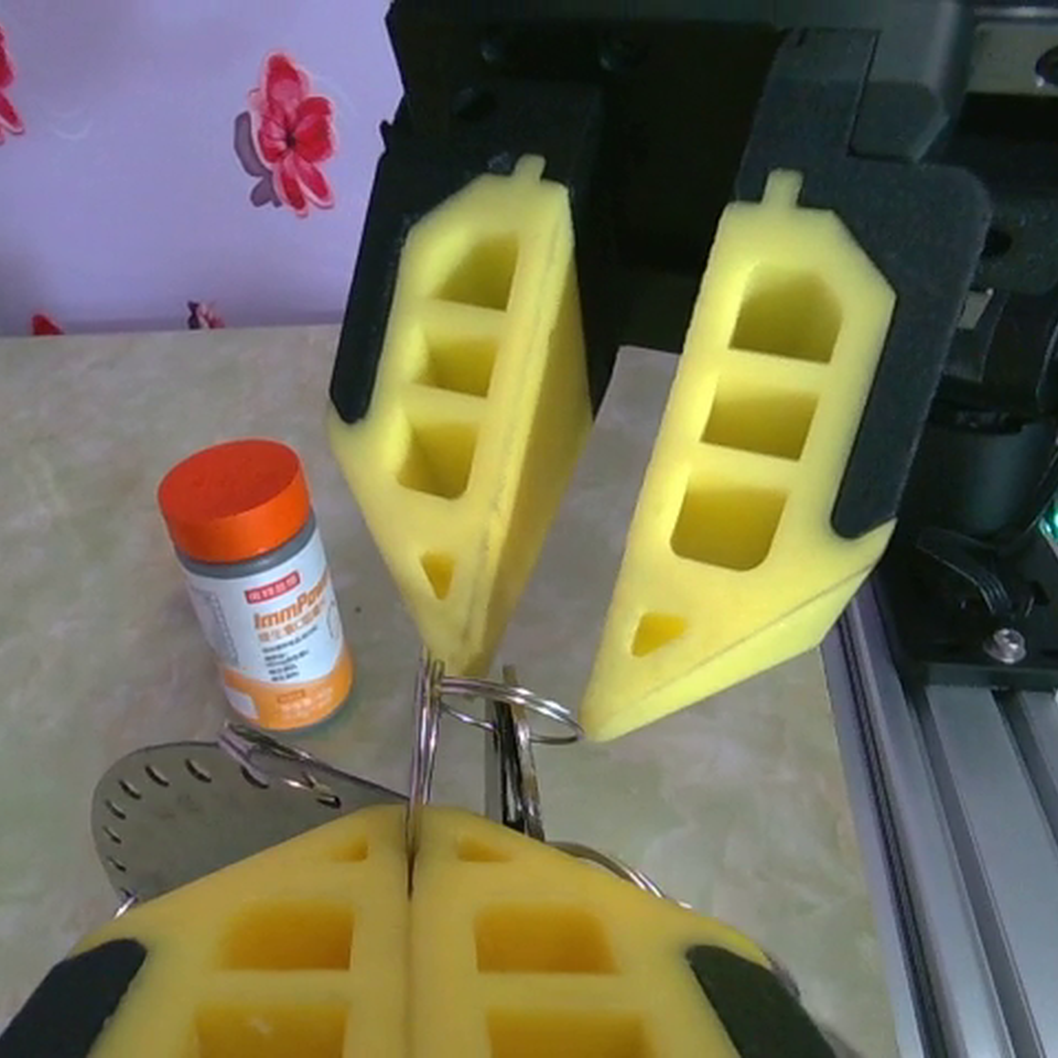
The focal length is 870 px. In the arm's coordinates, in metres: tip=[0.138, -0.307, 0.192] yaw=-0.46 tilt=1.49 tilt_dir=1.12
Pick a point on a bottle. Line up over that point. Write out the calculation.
Bottle: pixel (258, 585)
Going straight down, the gripper lands: below the image
Gap right in the image ≈ -0.068 m
Gap up in the image ≈ 0.176 m
Image right, in the arm's axes = (cos(yaw), sin(yaw)) = (cos(-0.46), sin(-0.46)) = (0.896, -0.444)
Image up, in the arm's axes = (-sin(yaw), cos(yaw)) = (0.444, 0.896)
Move = gap right * image right + gap up * image up = -0.068 * (0.896, -0.444) + 0.176 * (0.444, 0.896) = (0.017, 0.188) m
New position = tip + move = (0.138, -0.307) + (0.017, 0.188) = (0.155, -0.119) m
Length of the move = sqrt(0.017^2 + 0.188^2) = 0.189 m
Lined up already (within 0.02 m)? 0.189 >= 0.02, so no
